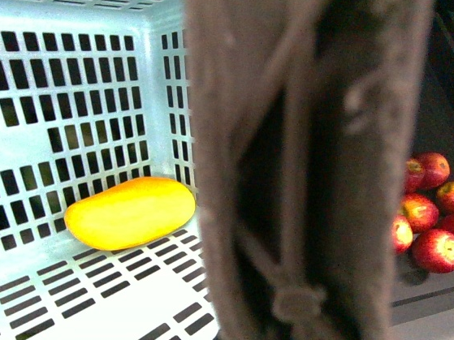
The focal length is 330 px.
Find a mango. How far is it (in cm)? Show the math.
Location: (143, 208)
Edge pixels: (75, 237), (189, 190)
Apparent size = sqrt((189 - 75)^2 + (237 - 190)^2) = 123 px
Actual size ≈ 10.7 cm
Distance = focal length * actual size / apparent size = 330 * 10.7 / 123 = 28.7 cm
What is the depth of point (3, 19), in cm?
22.8
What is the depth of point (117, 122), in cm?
30.3
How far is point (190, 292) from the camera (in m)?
0.245
